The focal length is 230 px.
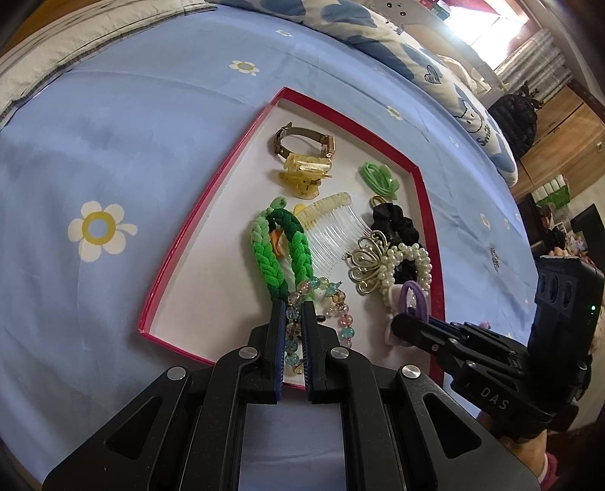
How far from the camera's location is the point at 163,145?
16.2 centimetres

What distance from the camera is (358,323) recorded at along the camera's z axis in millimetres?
164

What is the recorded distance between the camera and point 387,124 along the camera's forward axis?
14.06 inches

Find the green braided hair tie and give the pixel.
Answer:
(284,246)

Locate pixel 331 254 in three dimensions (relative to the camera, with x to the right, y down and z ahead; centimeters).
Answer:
(3.1, 0.5, 18.1)

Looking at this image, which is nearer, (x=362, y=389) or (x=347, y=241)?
(x=362, y=389)

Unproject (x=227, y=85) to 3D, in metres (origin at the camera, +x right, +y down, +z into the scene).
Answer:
(-0.079, -0.201, 0.229)

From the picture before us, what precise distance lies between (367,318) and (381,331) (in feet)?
0.058

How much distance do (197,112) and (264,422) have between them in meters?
0.263

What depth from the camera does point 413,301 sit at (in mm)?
167

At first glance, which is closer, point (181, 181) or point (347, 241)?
point (181, 181)

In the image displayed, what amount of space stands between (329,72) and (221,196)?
1.298ft

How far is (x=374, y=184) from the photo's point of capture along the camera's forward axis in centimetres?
24.7

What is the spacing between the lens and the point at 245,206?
168 mm

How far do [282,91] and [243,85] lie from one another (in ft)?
0.182

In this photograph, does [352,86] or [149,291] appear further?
[352,86]

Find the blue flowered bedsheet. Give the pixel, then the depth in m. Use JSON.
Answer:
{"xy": [114, 151], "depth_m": 0.139}

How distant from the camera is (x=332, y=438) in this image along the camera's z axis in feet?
0.373

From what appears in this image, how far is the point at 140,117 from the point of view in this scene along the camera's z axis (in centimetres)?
16.3
